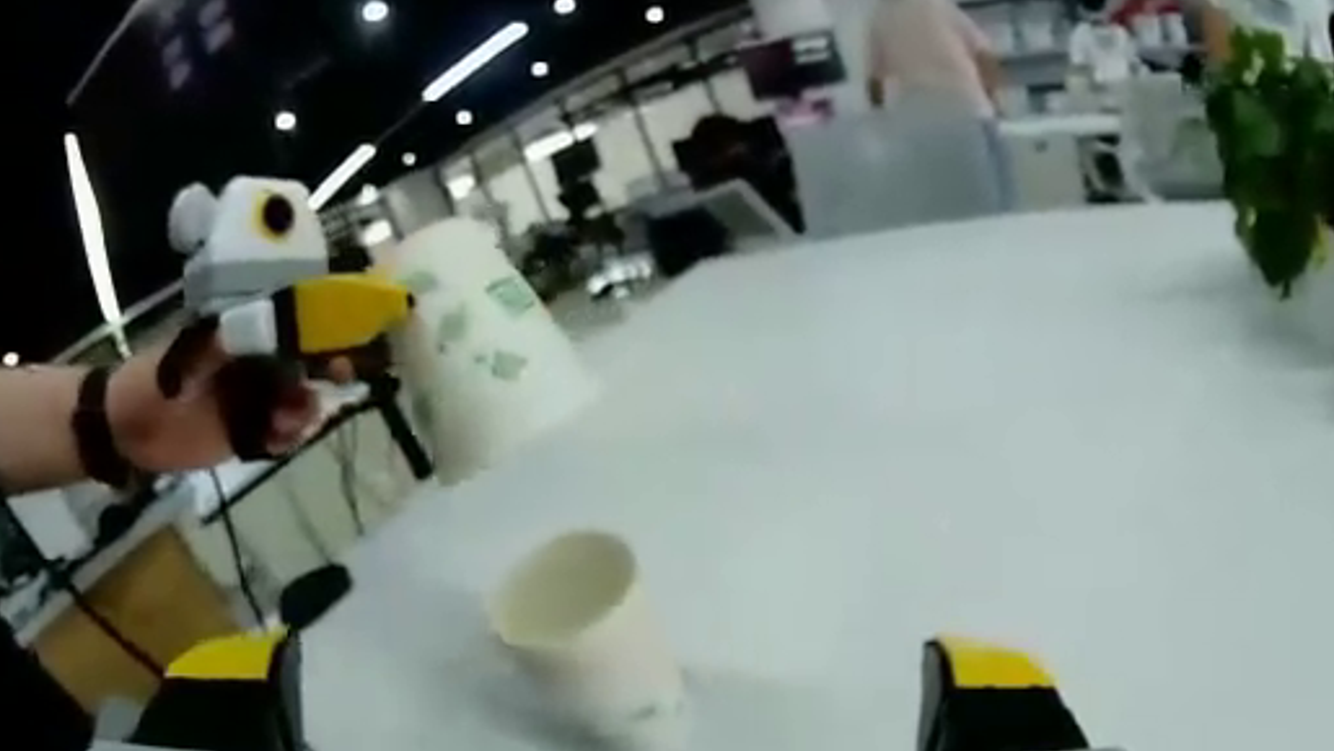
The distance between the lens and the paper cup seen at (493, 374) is 17.4 centimeters.
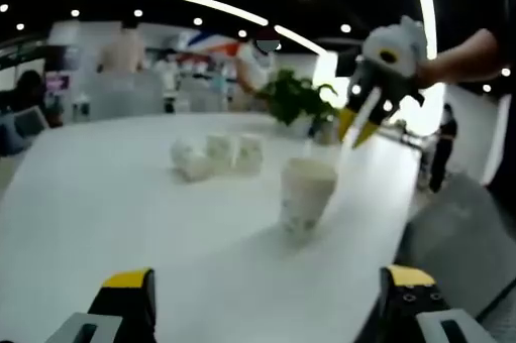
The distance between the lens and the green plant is 83.3 centimeters.
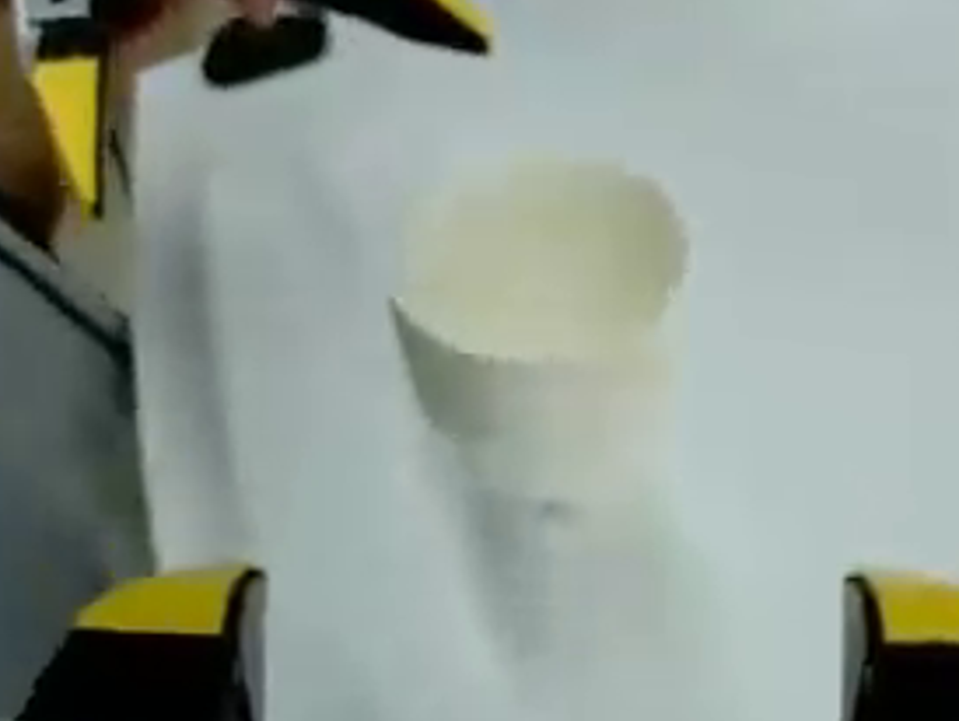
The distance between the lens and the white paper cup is 19.5 centimeters.
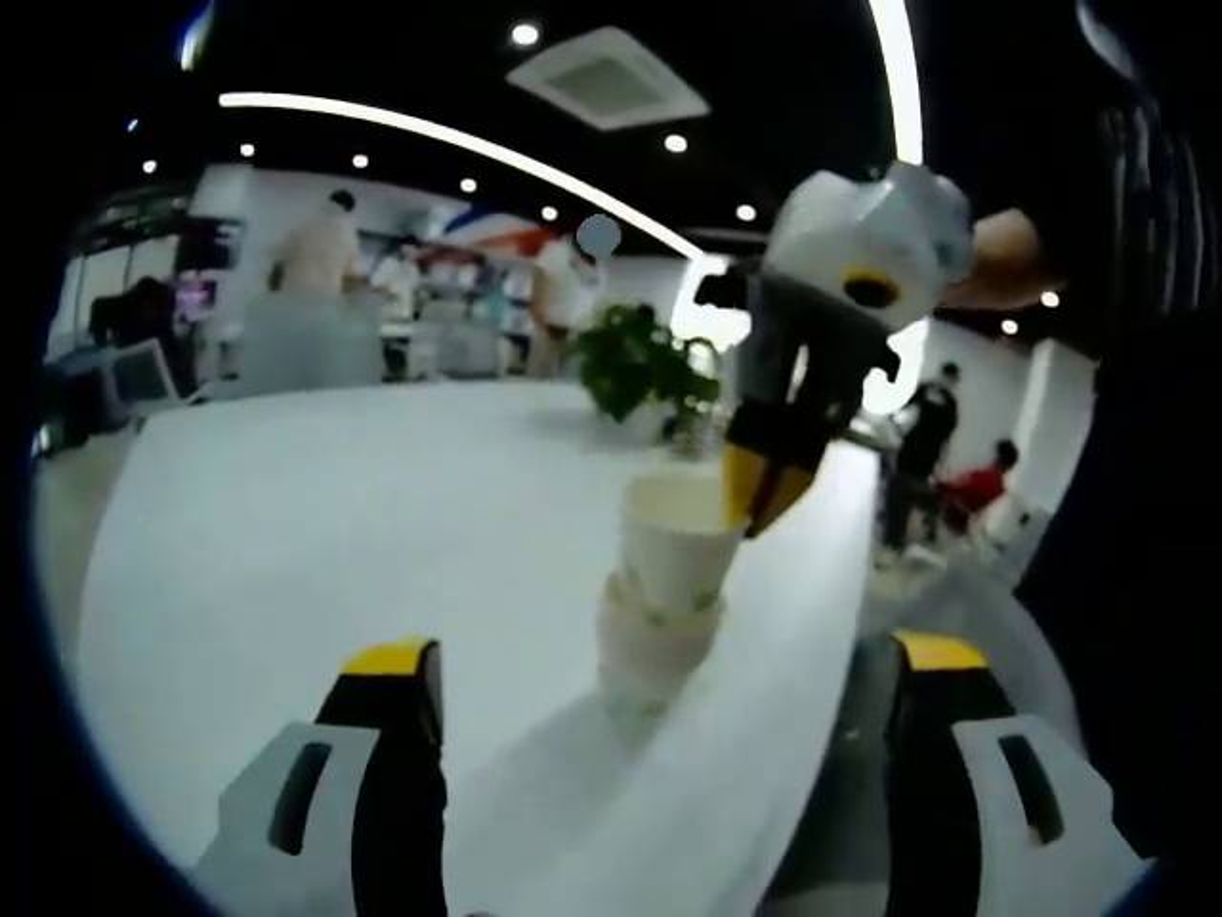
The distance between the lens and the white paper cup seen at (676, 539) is 17.7 centimeters.
